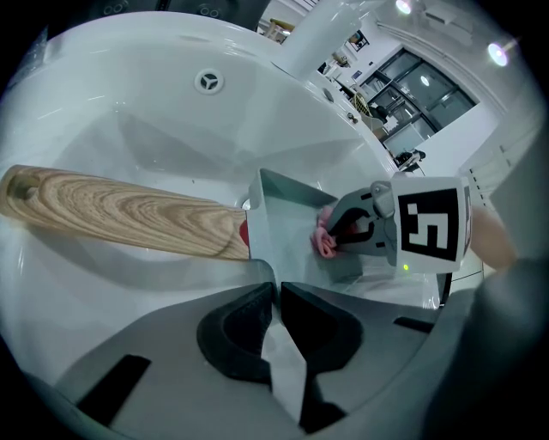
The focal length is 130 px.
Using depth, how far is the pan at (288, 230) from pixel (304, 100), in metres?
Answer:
Estimated: 0.181m.
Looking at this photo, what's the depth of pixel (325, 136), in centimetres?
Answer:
The camera is 19.2cm from pixel (325, 136).
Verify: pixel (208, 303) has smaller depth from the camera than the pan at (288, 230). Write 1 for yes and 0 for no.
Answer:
1
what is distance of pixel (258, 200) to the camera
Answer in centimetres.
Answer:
Depth: 13.7cm.
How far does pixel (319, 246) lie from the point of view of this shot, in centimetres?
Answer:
Close to 19.8cm.
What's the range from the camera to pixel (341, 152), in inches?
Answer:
9.2in.
